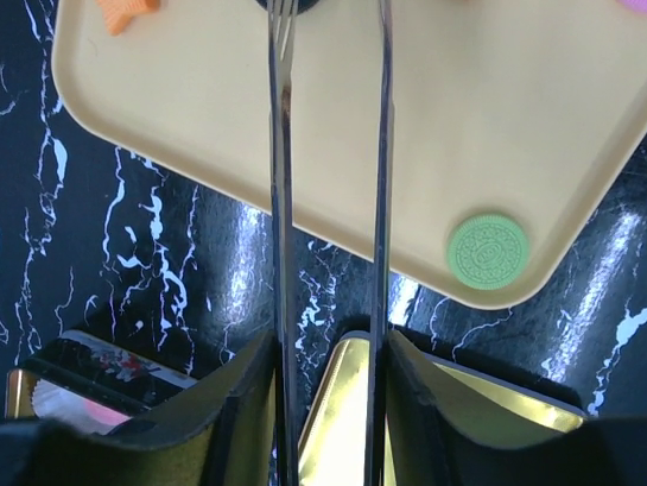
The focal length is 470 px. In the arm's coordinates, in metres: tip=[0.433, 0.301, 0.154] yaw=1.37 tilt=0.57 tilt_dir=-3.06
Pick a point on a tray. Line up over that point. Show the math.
Tray: at (528, 92)
Going straight down, the gripper lands at: (373, 239)
Gap right in the picture ≈ 0.080 m
Gap up in the picture ≈ 0.080 m
Picture right, in the arm's axes = (cos(yaw), sin(yaw)) = (cos(1.37), sin(1.37)) = (0.199, 0.980)
Picture up, in the arm's axes = (-sin(yaw), cos(yaw)) = (-0.980, 0.199)
Move = gap right × picture right + gap up × picture up = 0.080 × (0.199, 0.980) + 0.080 × (-0.980, 0.199) = (-0.062, 0.094) m
Goal = tip + move = (0.433, 0.301) + (-0.062, 0.094) = (0.371, 0.395) m
Length of the move = √((-0.062)² + 0.094²) = 0.113 m
Lined up to begin with (within 0.02 m)? 0.113 ≥ 0.02, so no
